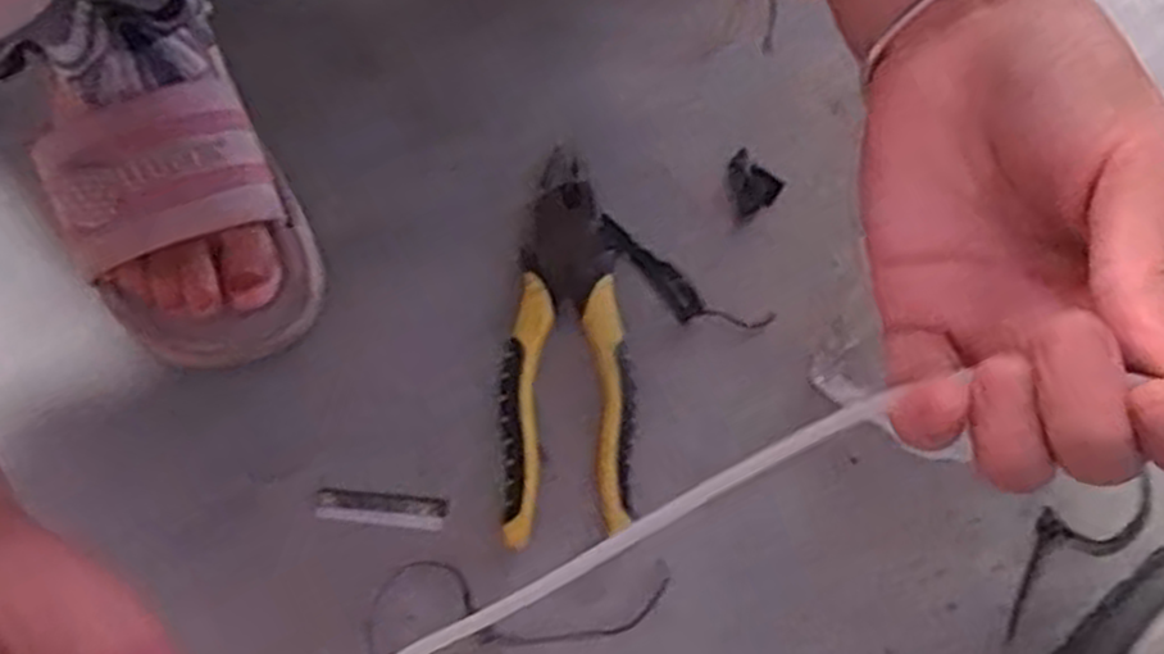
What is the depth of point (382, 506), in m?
0.440
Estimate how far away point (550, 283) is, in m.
0.448
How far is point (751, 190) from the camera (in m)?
0.492
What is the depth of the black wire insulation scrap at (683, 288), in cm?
47.4
